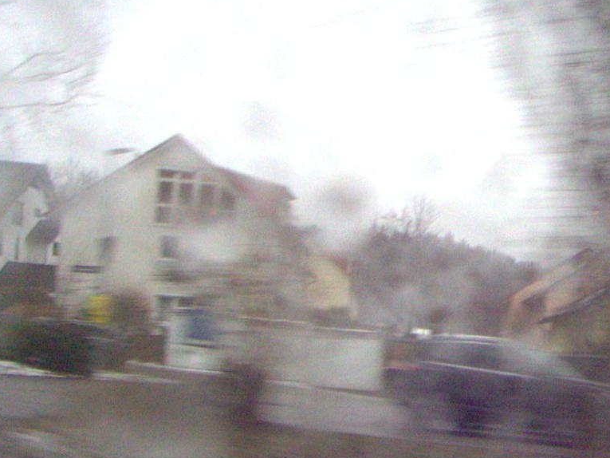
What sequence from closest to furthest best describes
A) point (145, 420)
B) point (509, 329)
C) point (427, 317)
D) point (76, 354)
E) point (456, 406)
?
point (145, 420), point (456, 406), point (76, 354), point (427, 317), point (509, 329)

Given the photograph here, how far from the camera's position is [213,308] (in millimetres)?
10961

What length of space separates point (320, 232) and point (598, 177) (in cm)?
487

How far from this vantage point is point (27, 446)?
760 centimetres

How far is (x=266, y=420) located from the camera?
1008cm

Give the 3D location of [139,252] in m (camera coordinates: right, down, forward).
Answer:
(-8.04, 1.25, 41.15)

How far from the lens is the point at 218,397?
1162cm

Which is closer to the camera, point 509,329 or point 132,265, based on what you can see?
point 132,265

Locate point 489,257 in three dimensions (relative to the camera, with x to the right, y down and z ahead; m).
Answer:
(2.17, 0.30, 9.10)

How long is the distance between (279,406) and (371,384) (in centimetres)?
2330

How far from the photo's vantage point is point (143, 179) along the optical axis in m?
41.6

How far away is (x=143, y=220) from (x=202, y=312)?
31.0 metres

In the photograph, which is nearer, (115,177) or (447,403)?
(447,403)

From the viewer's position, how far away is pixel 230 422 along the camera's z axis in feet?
33.2

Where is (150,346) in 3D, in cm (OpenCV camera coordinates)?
(-423, 318, 2259)

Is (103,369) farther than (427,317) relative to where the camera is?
No

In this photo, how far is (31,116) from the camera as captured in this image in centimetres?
2761

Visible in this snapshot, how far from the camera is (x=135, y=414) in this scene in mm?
10401

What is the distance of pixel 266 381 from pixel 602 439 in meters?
5.35

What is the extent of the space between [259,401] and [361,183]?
122 inches

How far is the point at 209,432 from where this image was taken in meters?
9.26

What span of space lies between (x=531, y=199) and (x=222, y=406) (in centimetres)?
580

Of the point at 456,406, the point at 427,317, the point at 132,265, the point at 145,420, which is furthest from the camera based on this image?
the point at 427,317
